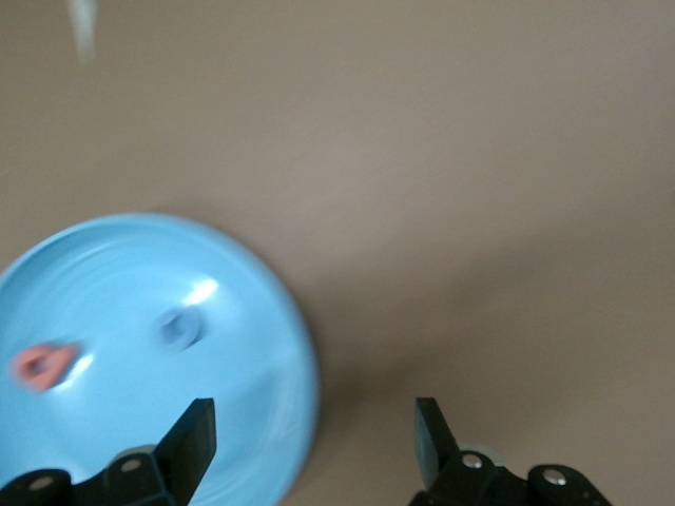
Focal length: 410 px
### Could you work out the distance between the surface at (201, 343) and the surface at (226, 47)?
The 3D distance between the surface at (201, 343) and the surface at (226, 47) comes to 178 mm.

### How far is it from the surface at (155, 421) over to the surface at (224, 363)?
The vector from the surface at (155, 421) to the surface at (224, 363) has a length of 56 mm.

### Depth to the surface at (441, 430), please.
The surface at (441, 430) is at a depth of 127 mm.

